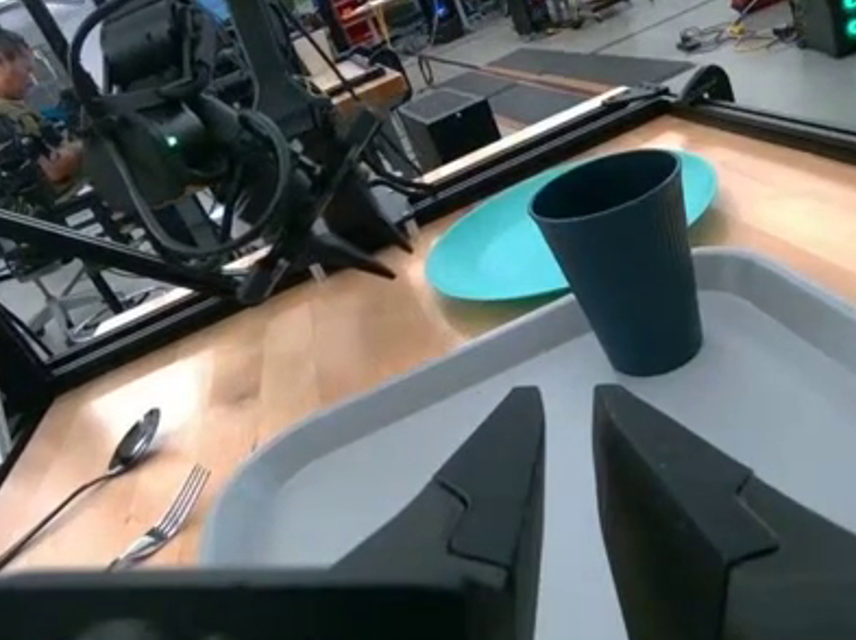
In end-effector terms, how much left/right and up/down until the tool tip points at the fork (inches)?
Left by 8.8 inches, down by 9.2 inches.

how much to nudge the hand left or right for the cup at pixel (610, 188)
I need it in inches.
Right by 1.8 inches.

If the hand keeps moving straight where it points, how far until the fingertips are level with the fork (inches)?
Around 10.1 inches.

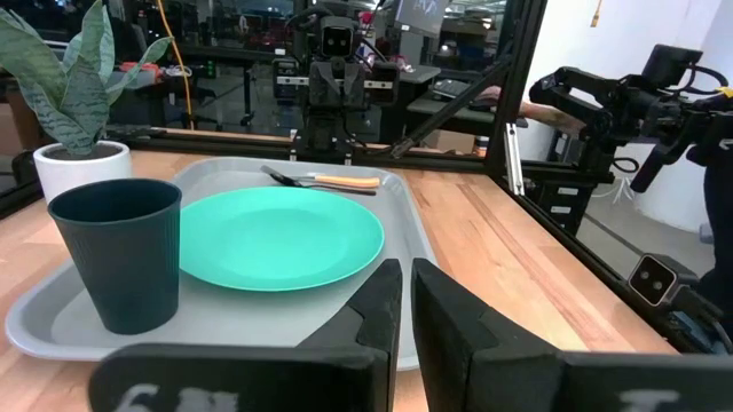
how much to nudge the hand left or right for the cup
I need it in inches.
Left by 7.0 inches.

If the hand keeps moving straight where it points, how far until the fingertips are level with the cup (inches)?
Around 5.0 inches.

